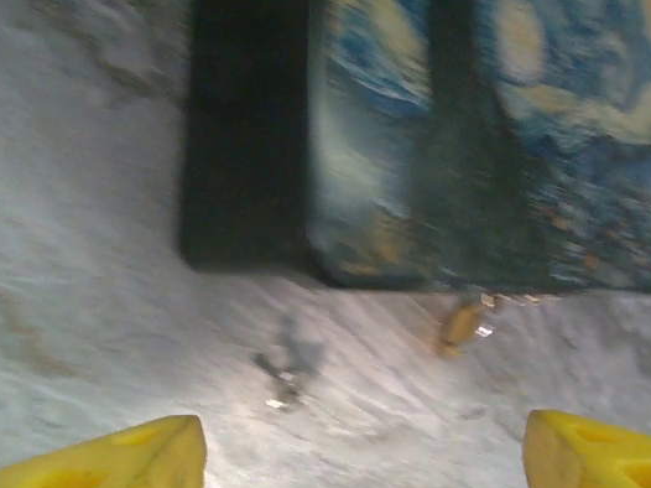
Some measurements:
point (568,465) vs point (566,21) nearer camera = point (568,465)
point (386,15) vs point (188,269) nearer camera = point (386,15)
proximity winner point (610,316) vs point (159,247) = point (159,247)
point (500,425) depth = 0.303 metres
